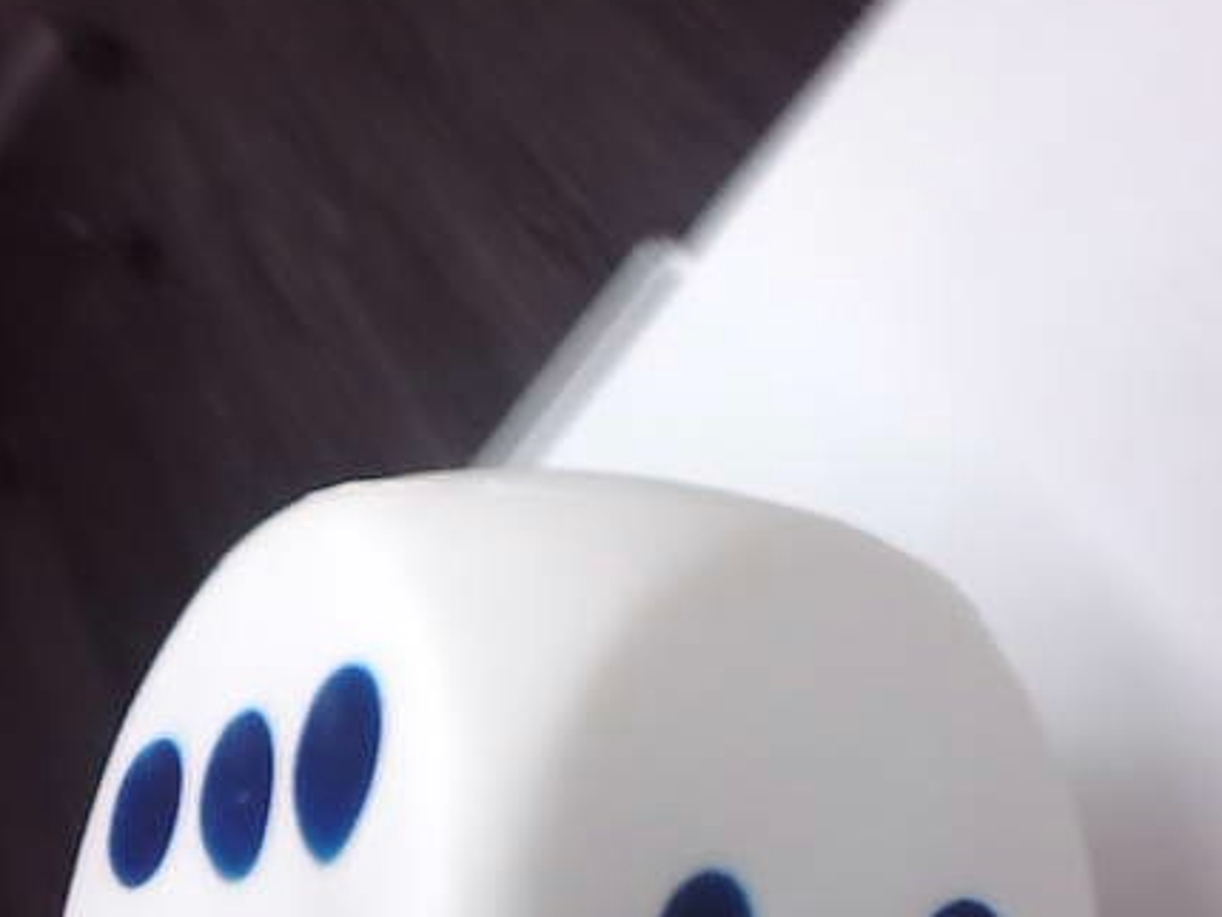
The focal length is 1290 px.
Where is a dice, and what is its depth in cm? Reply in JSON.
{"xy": [539, 804], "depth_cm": 9.4}
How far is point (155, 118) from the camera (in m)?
1.795
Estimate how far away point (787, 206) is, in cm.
24.4
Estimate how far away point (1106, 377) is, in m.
0.199
